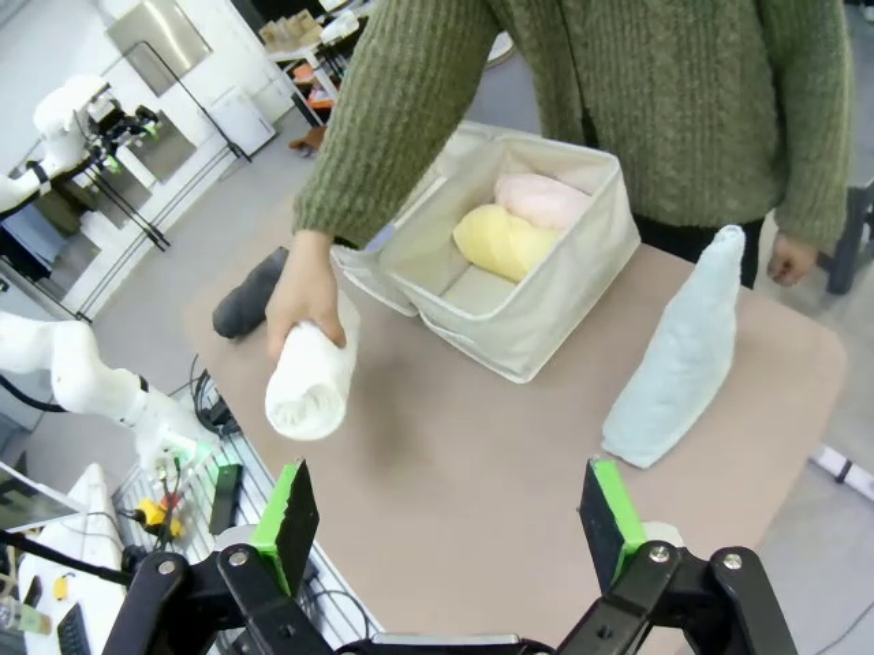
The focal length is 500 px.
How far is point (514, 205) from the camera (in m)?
0.69
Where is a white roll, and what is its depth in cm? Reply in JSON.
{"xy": [307, 388], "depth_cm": 48.7}
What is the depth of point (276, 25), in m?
2.75
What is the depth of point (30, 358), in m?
0.67
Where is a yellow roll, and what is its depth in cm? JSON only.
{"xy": [499, 242], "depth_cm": 67.0}
